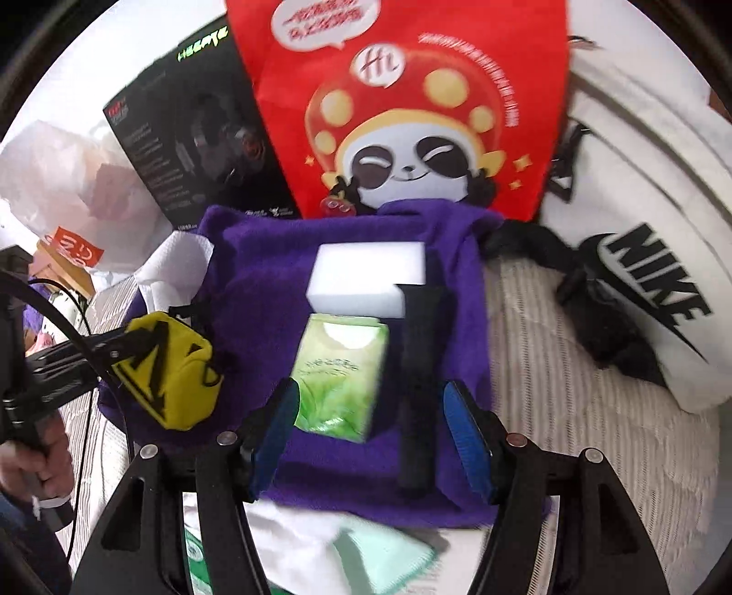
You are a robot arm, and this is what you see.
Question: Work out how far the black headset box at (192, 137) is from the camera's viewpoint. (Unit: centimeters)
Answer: Approximately 19.7 centimeters.

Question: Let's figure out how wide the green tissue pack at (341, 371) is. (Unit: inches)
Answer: I'd estimate 2.2 inches.

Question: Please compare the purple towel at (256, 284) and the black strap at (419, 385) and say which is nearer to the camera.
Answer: It's the black strap.

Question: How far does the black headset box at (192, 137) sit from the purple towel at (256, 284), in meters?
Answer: About 0.169 meters.

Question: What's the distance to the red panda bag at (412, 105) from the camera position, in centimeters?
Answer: 15.5 centimeters.

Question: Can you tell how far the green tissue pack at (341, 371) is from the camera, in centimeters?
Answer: Around 16.3 centimeters.

